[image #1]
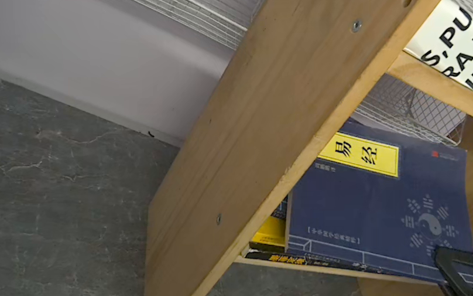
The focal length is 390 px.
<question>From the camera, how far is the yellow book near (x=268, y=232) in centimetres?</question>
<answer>About 37.0 cm.</answer>
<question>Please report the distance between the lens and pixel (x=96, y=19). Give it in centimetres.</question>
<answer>About 62.6 cm.</answer>
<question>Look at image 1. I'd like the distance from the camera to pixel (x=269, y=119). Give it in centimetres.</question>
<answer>About 33.9 cm.</answer>
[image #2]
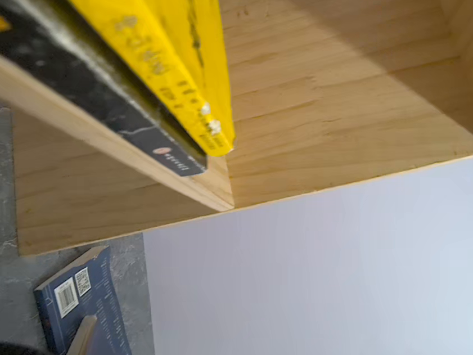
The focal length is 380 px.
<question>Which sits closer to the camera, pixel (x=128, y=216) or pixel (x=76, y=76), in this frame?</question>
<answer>Pixel (x=76, y=76).</answer>
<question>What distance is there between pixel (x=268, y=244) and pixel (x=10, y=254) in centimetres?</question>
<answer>About 45.8 cm.</answer>
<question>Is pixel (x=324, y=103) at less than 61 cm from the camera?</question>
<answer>Yes.</answer>
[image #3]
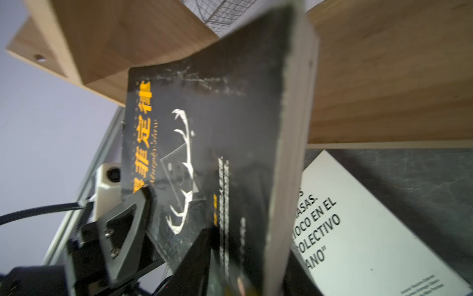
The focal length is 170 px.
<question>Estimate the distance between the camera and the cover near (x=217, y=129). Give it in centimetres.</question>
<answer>About 8.0 cm.</answer>
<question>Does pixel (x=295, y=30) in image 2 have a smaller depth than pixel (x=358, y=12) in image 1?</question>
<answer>No.</answer>
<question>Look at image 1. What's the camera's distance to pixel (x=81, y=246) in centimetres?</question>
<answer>About 54.6 cm.</answer>
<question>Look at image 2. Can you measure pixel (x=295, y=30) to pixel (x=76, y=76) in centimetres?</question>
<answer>About 30.1 cm.</answer>
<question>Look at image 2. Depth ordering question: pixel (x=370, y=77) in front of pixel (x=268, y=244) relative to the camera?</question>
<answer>Yes.</answer>
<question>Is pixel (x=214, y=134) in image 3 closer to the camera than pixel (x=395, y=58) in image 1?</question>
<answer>Yes.</answer>
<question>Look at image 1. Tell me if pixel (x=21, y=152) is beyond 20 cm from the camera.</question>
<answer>Yes.</answer>
